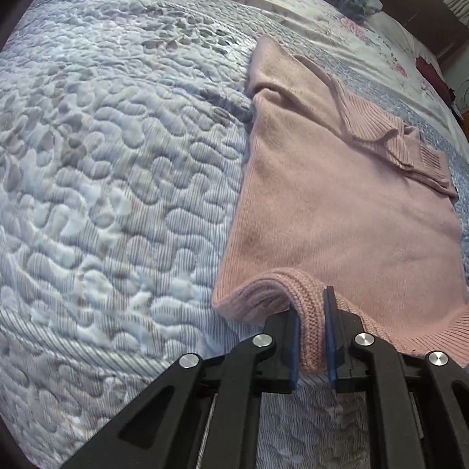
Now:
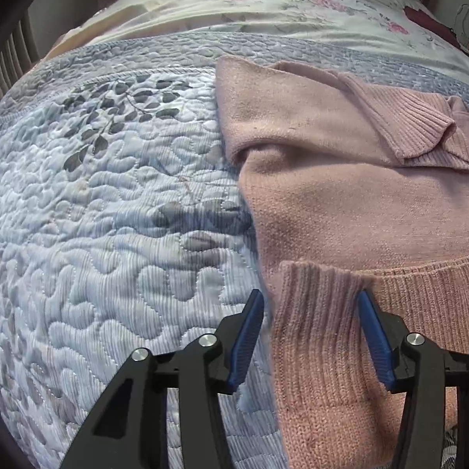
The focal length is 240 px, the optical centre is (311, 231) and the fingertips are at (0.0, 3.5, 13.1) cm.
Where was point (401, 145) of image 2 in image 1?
[354, 129]
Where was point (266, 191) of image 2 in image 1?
[267, 106]
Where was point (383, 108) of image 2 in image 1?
[352, 107]
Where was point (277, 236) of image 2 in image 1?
[266, 126]
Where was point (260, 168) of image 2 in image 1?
[267, 96]
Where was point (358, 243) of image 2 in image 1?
[306, 155]
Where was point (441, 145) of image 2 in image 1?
[384, 143]
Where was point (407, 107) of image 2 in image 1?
[369, 113]
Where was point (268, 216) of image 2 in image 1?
[265, 116]
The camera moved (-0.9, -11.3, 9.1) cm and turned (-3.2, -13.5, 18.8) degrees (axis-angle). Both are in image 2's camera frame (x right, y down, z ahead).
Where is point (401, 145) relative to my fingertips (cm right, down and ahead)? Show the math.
Match in image 1: (354, 129)
Lens distortion: too large to triangulate
Depth by eye ~ 22.8 cm
Right of the camera ~ 9.5 cm
Down from the camera ~ -9.0 cm
Offset = (right, down, depth) - fingertips = (9.5, -9.0, 22.8) - (0.0, 3.5, 13.1) = (9.5, -12.5, 9.7) cm
Would the fingertips close on that exact spot? no
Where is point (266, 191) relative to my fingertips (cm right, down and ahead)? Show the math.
Match in image 1: (267, 106)
Lens distortion: too large to triangulate
Depth by eye ~ 15.0 cm
Right of the camera = (x - centre x) * depth / focal length = (266 - 311) * 15.0 / 240 = -2.8 cm
Down from the camera = (y - centre y) * depth / focal length = (191 - 231) * 15.0 / 240 = -2.5 cm
Offset = (right, down, depth) - fingertips = (-2.8, -2.5, 15.0) - (0.0, 3.5, 13.1) = (-2.8, -6.0, 1.9) cm
Would the fingertips close on that exact spot? no
